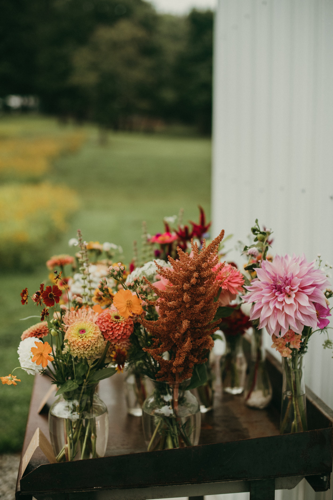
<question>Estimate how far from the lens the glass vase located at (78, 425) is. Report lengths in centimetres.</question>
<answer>Approximately 134.2cm</answer>
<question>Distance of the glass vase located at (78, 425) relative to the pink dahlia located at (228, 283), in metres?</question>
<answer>Approximately 0.412m</answer>
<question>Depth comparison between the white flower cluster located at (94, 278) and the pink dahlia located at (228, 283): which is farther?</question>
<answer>The white flower cluster</answer>
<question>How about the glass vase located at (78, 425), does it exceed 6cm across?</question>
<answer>Yes</answer>
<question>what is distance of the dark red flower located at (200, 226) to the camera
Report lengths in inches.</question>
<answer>Approximately 65.0in</answer>
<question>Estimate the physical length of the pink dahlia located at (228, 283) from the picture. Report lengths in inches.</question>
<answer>Approximately 3.3in</answer>
